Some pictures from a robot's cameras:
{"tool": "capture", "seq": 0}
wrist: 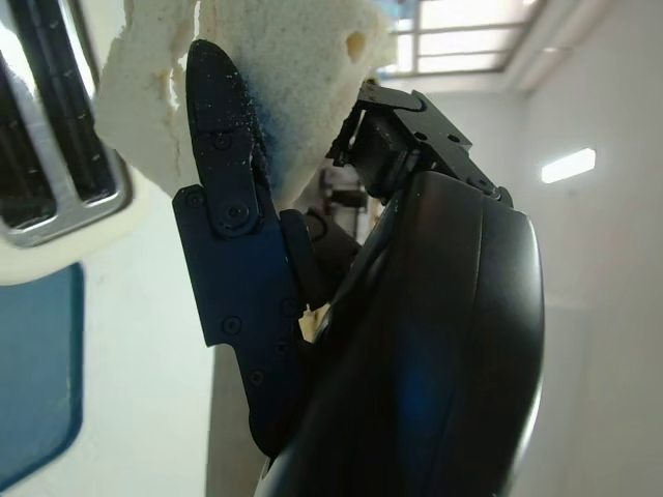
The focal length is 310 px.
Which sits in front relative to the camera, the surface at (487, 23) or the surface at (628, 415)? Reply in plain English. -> Closer: the surface at (628, 415)
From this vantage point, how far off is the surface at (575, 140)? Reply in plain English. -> Somewhere near 3.28 m.
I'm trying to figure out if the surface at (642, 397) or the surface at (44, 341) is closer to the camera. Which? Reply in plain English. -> Pretty sure it's the surface at (44, 341).
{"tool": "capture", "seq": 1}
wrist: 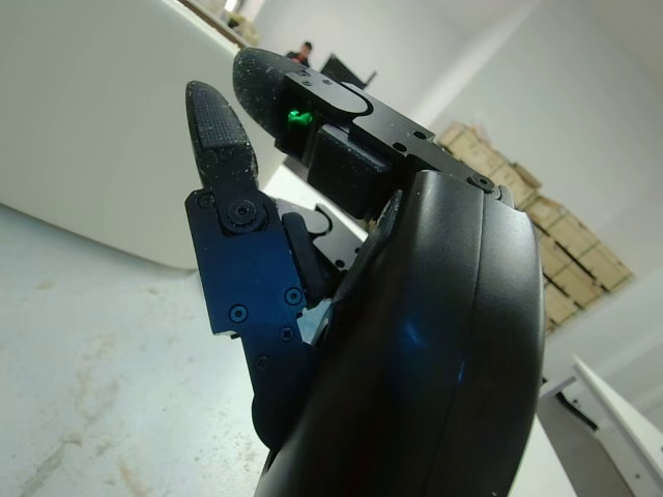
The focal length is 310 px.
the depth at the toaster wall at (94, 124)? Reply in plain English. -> 0.20 m, roughly.
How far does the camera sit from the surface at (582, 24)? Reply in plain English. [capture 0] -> Its depth is about 3.03 m.
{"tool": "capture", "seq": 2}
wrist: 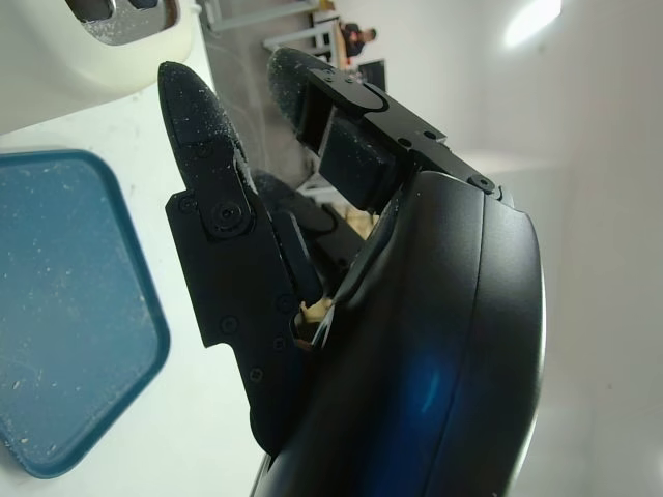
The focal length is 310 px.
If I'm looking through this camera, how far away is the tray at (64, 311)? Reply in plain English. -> Somewhere near 0.26 m.
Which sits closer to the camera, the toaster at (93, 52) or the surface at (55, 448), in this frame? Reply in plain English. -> I'd say the toaster at (93, 52).
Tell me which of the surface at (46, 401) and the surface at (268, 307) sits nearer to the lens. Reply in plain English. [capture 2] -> Closer: the surface at (268, 307)
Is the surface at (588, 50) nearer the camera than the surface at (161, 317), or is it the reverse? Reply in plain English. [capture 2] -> The surface at (161, 317).
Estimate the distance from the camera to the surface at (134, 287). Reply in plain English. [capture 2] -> 0.33 m.
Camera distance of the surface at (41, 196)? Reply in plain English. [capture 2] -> The camera is 0.24 m from the surface at (41, 196).
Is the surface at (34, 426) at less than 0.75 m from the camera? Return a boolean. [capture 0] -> true
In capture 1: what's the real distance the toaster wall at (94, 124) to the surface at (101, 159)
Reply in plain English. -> Best guess: 0.02 m.
